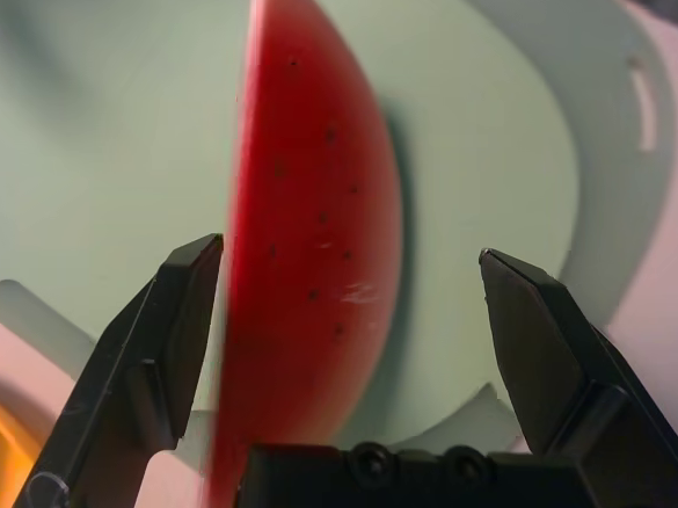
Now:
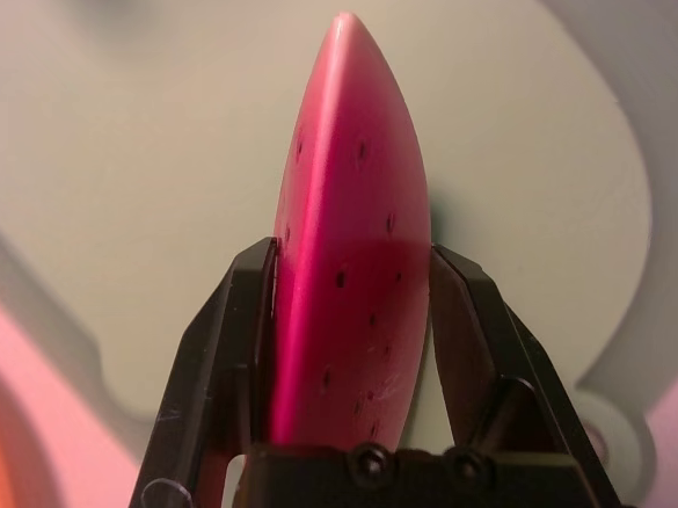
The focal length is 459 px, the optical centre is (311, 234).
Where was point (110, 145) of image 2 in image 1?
[93, 185]
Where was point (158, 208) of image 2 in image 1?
[146, 232]
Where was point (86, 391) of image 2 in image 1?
hidden
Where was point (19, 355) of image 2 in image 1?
[48, 388]
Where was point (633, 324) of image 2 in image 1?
[567, 252]
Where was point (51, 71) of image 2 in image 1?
[27, 128]
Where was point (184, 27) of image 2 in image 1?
[138, 67]
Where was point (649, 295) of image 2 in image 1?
[576, 225]
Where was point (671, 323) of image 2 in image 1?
[597, 245]
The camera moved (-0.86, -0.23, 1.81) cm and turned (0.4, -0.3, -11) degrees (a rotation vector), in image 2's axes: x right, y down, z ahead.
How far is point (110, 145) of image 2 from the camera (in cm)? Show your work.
Same point in image 1: (93, 185)
Lens distortion: small
With the camera's turn undone = (93, 185) rotated by (-0.4, 0.3, 11) degrees = (109, 148)
Shift in y = 148 − 145 = 3 px, too small to triangulate
Estimated depth ≈ 17.0 cm
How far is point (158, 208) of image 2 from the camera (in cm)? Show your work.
Same point in image 1: (146, 232)
Lens distortion: small
With the camera's turn undone = (146, 232) rotated by (-0.4, 0.3, 11) degrees = (152, 204)
Shift in x = 152 − 158 = -6 px, too small to triangulate
Estimated depth ≈ 16.5 cm
